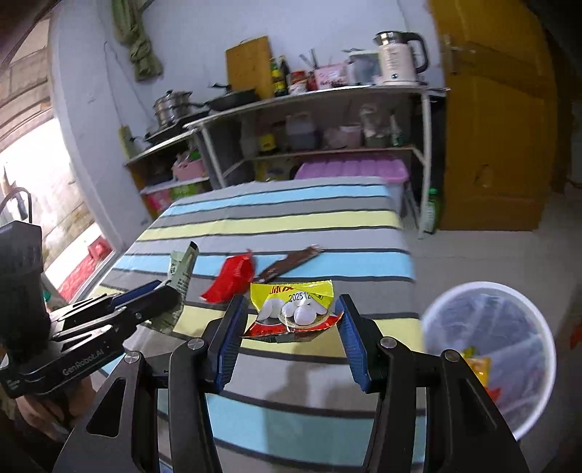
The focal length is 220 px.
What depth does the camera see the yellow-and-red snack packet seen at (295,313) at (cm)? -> Around 10.8 centimetres
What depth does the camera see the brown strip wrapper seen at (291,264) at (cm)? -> Around 29.0 centimetres
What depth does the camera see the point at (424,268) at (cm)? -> Around 85.9 centimetres
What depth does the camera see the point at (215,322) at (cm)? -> Around 9.2 centimetres
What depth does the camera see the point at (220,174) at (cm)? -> Around 109.0 centimetres
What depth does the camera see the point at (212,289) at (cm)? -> Around 29.1 centimetres
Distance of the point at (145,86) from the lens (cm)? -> Around 112.8 centimetres
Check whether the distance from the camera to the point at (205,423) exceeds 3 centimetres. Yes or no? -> Yes
